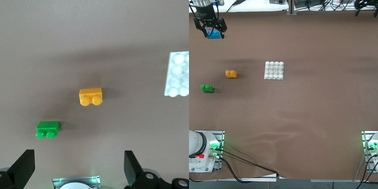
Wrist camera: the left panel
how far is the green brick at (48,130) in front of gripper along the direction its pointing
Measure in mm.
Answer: 296 mm
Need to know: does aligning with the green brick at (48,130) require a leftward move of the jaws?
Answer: yes
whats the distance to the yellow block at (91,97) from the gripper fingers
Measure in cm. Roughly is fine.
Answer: 26 cm
